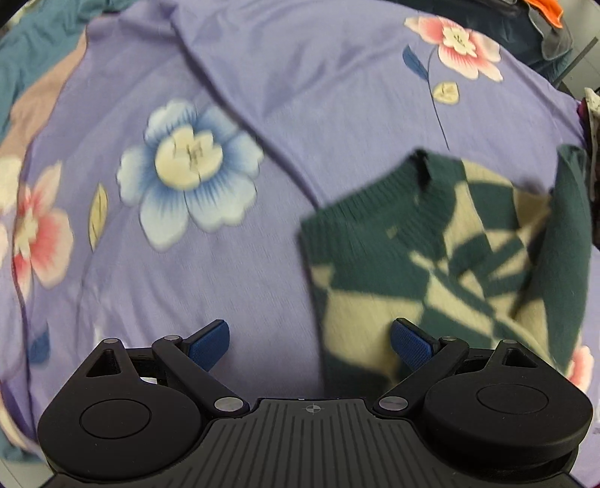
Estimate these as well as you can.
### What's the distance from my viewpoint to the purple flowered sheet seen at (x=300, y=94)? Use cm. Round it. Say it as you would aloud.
twenty-three centimetres

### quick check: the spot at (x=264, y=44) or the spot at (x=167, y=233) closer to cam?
the spot at (x=167, y=233)

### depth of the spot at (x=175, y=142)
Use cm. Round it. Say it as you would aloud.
twenty-one centimetres

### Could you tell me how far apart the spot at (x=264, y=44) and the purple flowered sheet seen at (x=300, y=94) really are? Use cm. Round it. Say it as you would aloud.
nine centimetres

